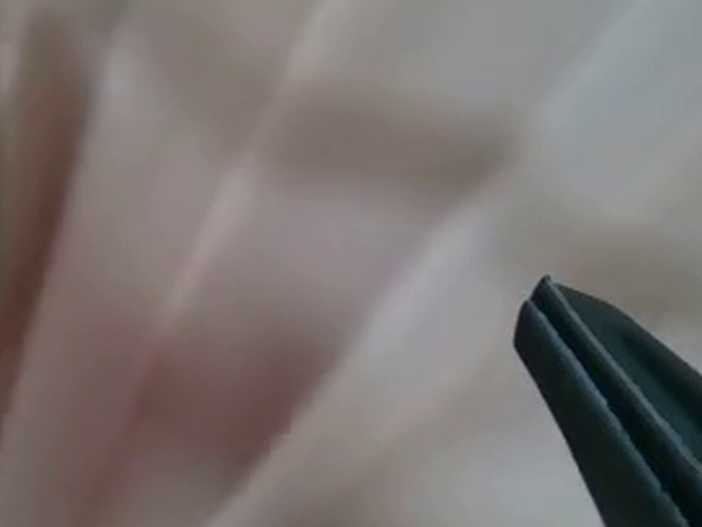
Between the spot at pixel (327, 407) and the spot at pixel (551, 73), the one more in the foreground is the spot at pixel (551, 73).
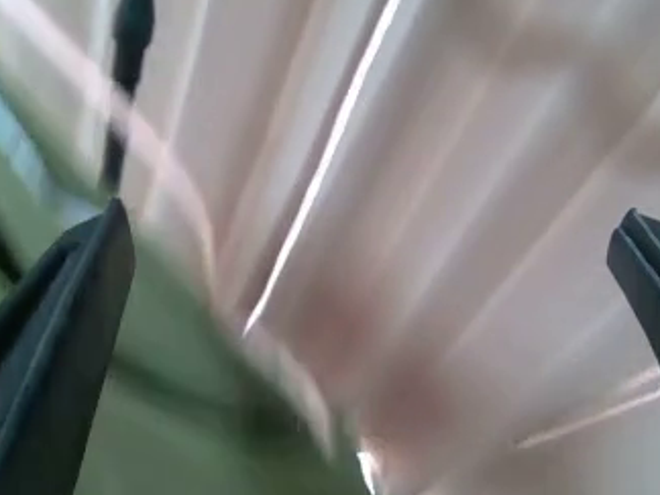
Between the spot at pixel (300, 147) and the spot at pixel (585, 153), the one more in the foreground is the spot at pixel (585, 153).
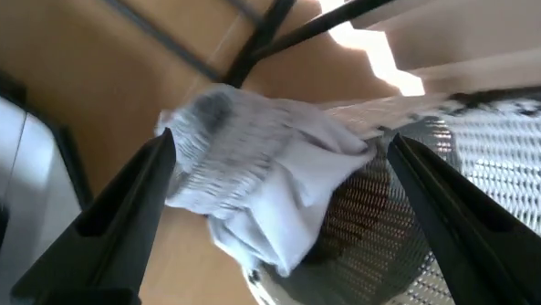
Between the spot at pixel (63, 80) and the spot at pixel (461, 44), the one more in the foreground is the spot at pixel (63, 80).
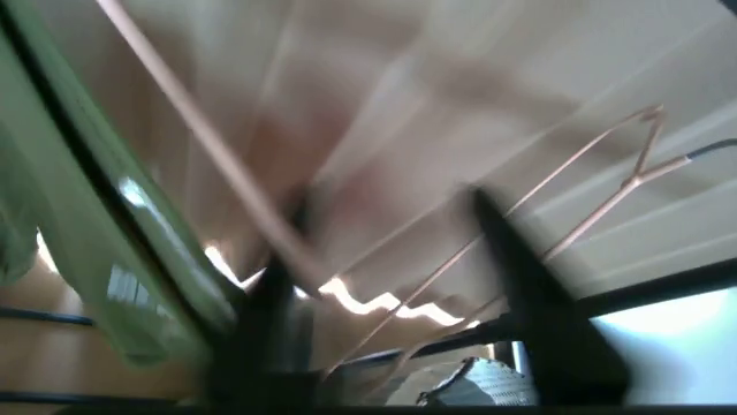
Between the spot at pixel (70, 354) and the spot at pixel (370, 74), the one more in the foreground is the spot at pixel (370, 74).
